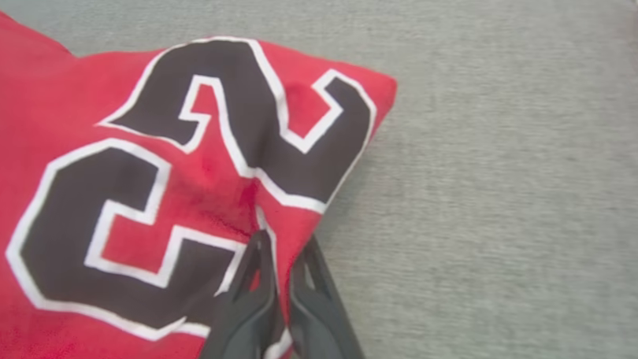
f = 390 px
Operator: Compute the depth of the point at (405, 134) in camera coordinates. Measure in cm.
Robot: 15 cm from the camera.
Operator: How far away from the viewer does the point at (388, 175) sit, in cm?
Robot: That's 14 cm.
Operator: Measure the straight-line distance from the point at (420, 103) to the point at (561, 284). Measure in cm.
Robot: About 8 cm.
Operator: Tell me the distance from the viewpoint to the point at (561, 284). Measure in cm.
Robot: 12 cm from the camera.
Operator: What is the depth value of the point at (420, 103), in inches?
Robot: 6 in.
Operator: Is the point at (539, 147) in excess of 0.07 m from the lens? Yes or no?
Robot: yes
